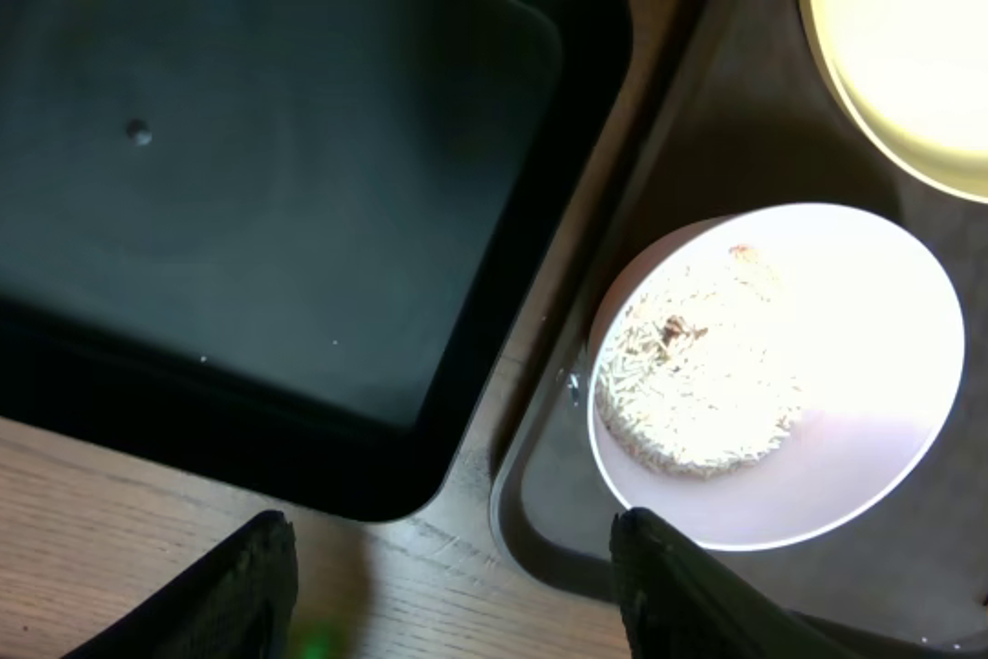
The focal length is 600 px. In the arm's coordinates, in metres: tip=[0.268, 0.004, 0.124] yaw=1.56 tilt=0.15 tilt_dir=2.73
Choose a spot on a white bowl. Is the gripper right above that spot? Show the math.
White bowl: at (880, 326)
Spot straight below the gripper: (425, 310)
Gap right in the picture: about 0.161 m
Gap up in the picture: about 0.001 m
Picture right, in the arm's axes = (cos(yaw), sin(yaw)) = (cos(1.56), sin(1.56)) = (0.011, 1.000)
Picture up, in the arm's axes = (-sin(yaw), cos(yaw)) = (-1.000, 0.011)
Move = gap right * picture right + gap up * picture up = 0.161 * (0.011, 1.000) + 0.001 * (-1.000, 0.011) = (0.001, 0.161) m
Target = tip + move = (0.268, 0.004) + (0.001, 0.161) = (0.269, 0.165) m
Distance to move = sqrt(0.001^2 + 0.161^2) = 0.161 m
Lined up (within 0.02 m)? 0.161 >= 0.02, so no
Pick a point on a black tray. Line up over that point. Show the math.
Black tray: at (218, 299)
Spot straight below the gripper: (425, 310)
Gap right in the picture: about -0.076 m
Gap up in the picture: about 0.004 m
Picture right, in the arm's axes = (cos(yaw), sin(yaw)) = (cos(1.56), sin(1.56)) = (0.011, 1.000)
Picture up, in the arm's axes = (-sin(yaw), cos(yaw)) = (-1.000, 0.011)
Move = gap right * picture right + gap up * picture up = -0.076 * (0.011, 1.000) + 0.004 * (-1.000, 0.011) = (-0.005, -0.076) m
Target = tip + move = (0.268, 0.004) + (-0.005, -0.076) = (0.263, -0.072) m
Distance to move = sqrt((-0.005)^2 + (-0.076)^2) = 0.076 m
Lined up before the move (within 0.02 m)? 0.076 >= 0.02, so no
